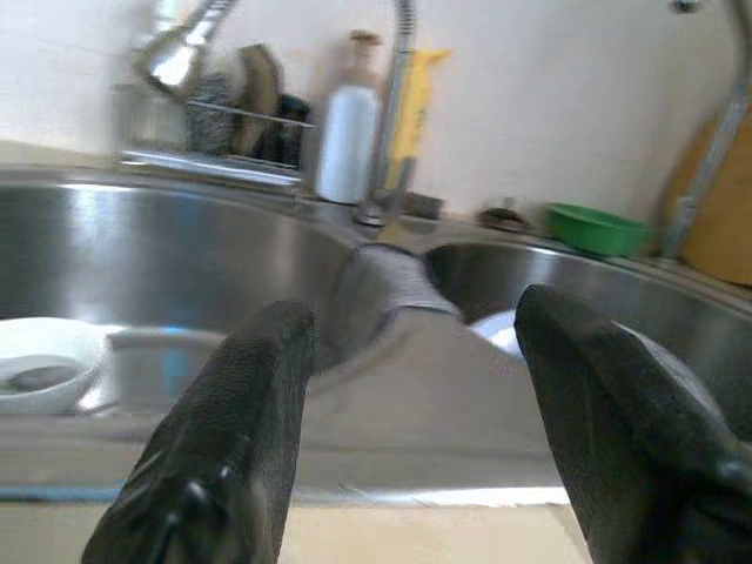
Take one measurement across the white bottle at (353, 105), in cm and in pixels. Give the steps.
Actual size ≈ 19.2 cm
Edge pixels: (338, 202), (366, 32)
Apparent size = sqrt((366 - 338)^2 + (202 - 32)^2) = 172 px
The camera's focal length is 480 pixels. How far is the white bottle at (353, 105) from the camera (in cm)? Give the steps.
Depth = focal length * actual size / apparent size = 480 * 19.2 / 172 = 53.6 cm
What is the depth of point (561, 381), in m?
0.080
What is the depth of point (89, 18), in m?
0.507
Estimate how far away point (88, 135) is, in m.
0.545
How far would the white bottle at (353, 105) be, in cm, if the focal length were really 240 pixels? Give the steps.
Depth = focal length * actual size / apparent size = 240 * 19.2 / 172 = 26.8 cm
